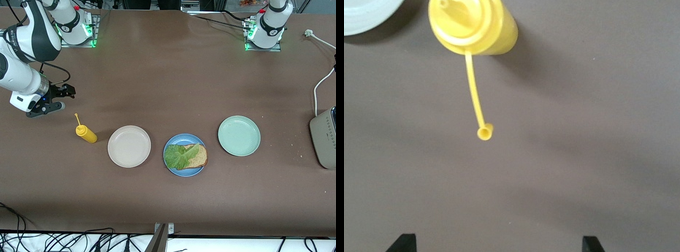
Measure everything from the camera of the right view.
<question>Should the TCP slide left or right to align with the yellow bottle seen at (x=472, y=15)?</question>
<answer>left</answer>
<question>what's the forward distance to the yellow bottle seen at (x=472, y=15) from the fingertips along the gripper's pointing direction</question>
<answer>1.8 cm</answer>
